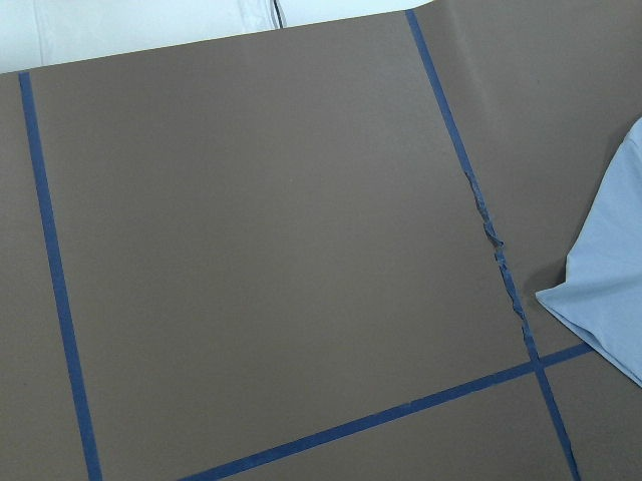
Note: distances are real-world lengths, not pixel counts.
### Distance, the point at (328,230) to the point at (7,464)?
12.9 inches

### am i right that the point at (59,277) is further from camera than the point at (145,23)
no

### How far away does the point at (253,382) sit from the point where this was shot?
16.0 inches

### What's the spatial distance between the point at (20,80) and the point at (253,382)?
14.0 inches

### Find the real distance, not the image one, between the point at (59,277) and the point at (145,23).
14.0 inches

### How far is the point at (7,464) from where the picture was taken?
14.4 inches

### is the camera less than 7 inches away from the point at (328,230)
no

